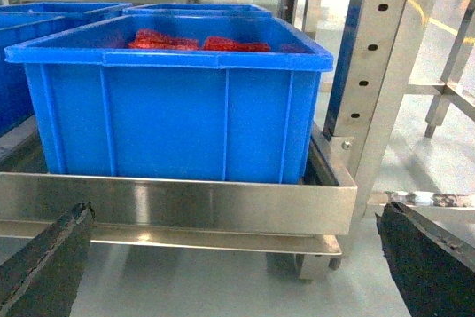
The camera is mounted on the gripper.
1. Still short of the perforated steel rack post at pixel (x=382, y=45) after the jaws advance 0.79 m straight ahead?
nope
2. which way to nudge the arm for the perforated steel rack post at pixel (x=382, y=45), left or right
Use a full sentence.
In the photo, the perforated steel rack post at pixel (x=382, y=45) is found to the right of the gripper.
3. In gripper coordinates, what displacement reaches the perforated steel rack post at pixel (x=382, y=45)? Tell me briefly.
Move 0.218 m right, 0.061 m down and 0.376 m forward.
